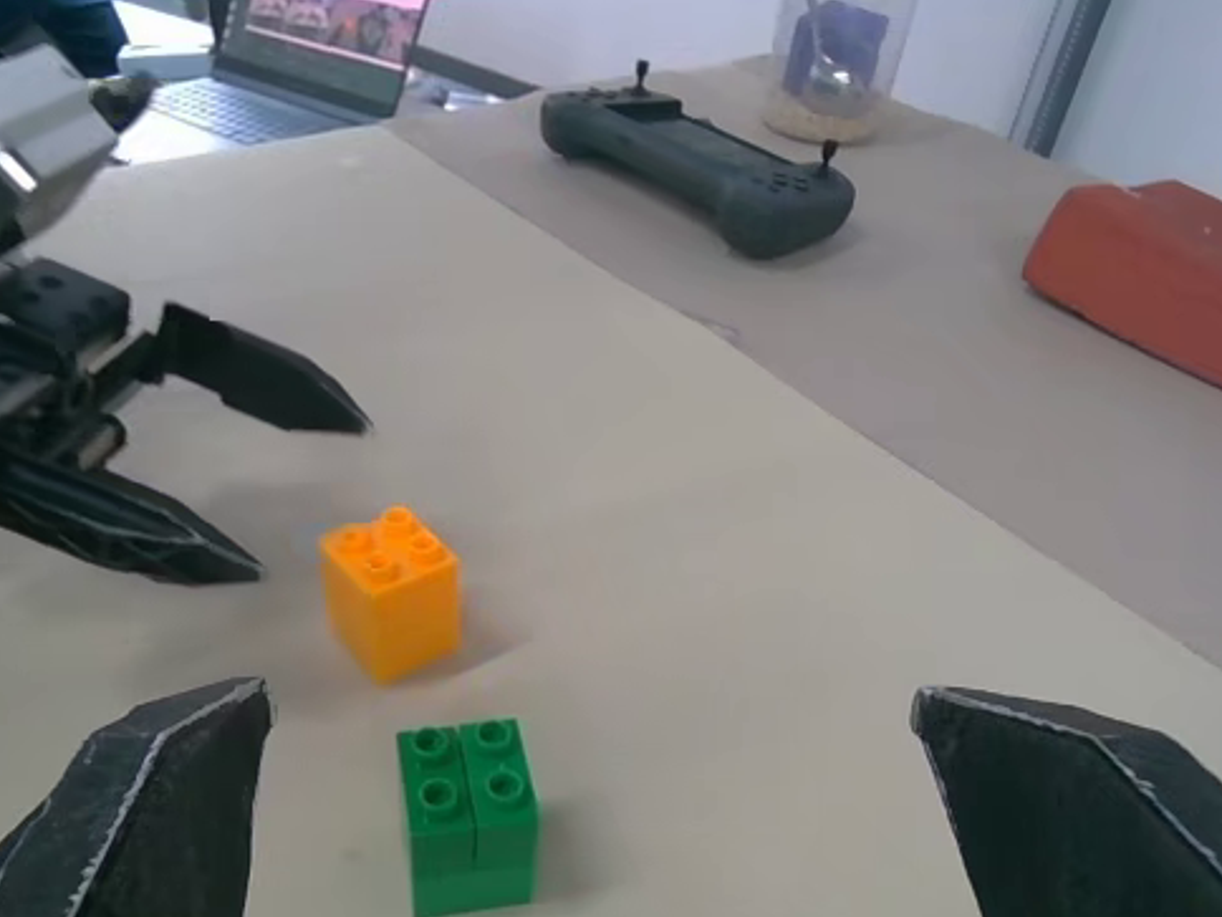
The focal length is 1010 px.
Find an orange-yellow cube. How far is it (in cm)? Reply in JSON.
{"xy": [390, 572], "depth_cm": 28.3}
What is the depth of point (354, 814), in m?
0.271
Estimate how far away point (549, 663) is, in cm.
31.5
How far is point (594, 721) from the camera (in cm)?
29.8
